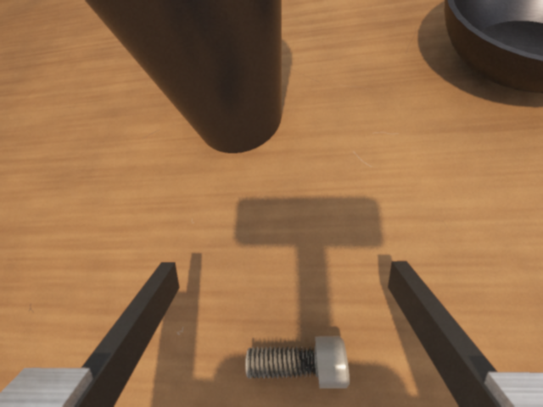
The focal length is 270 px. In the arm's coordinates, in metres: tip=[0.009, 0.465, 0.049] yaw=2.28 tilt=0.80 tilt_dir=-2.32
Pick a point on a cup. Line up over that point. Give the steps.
Cup: at (209, 62)
Where the gripper would land, going straight down: (287, 280)
Error right in the image ~ -0.022 m
Error up in the image ~ 0.076 m
Image right, in the arm's axes = (cos(yaw), sin(yaw)) = (cos(2.28), sin(2.28)) = (-0.651, 0.759)
Image up, in the arm's axes = (-sin(yaw), cos(yaw)) = (-0.759, -0.651)
Move = error right * image right + error up * image up = -0.022 * (-0.651, 0.759) + 0.076 * (-0.759, -0.651) = (-0.043, -0.066) m
Goal = tip + move = (0.009, 0.465) + (-0.043, -0.066) = (-0.034, 0.399) m
Length of the move = sqrt((-0.043)**2 + (-0.066)**2) = 0.079 m
Already lined up (within 0.02 m)? 0.079 >= 0.02, so no
